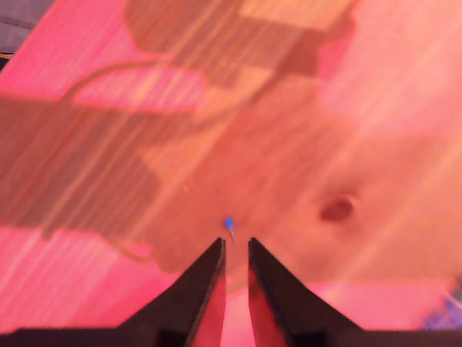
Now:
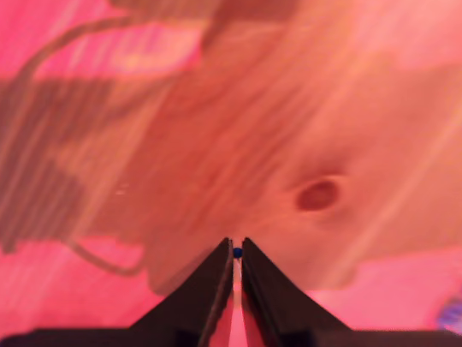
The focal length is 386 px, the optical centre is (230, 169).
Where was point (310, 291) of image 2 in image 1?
[321, 293]
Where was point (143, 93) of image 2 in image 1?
[217, 116]
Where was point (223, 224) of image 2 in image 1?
[261, 224]
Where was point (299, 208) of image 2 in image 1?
[321, 219]
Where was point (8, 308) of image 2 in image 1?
[75, 277]
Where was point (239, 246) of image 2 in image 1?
on the gripper
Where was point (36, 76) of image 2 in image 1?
[141, 93]
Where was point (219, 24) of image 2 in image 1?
[279, 73]
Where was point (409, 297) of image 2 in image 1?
[399, 304]
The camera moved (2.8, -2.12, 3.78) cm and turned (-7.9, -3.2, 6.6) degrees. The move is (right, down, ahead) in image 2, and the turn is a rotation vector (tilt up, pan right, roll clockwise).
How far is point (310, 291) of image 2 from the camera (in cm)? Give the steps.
In image 1: (321, 293)
Lens distortion: small
Corrected for the turn = (321, 293) rotated by (7.9, 3.2, -6.6) degrees = (351, 226)
Disparity in y = 226 - 291 = -65 px
Pixels from centre = 226 - 169 = 57 px
Depth = (focal length * move down - pixels from centre * move ahead) / disparity = (386 * (-2.12) - 57 * 3.78) / (-65) = (-818.32 - 215.46) / (-65) = -1033.78 / (-65) = 15.9 cm
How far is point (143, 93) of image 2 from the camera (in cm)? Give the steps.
In image 1: (217, 116)
Lens distortion: small
Corrected for the turn = (217, 116) rotated by (7.9, 3.2, -6.6) degrees = (229, 61)
Disparity in x = 229 - 143 = 86 px
Pixels from centre = 229 - 230 = -1 px
Depth = (focal length * move right - pixels from centre * move ahead) / disparity = (386 * 2.8 - (-1) * 3.78) / 86 = (1080.8 - (-3.78)) / 86 = 1084.58 / 86 = 12.6 cm
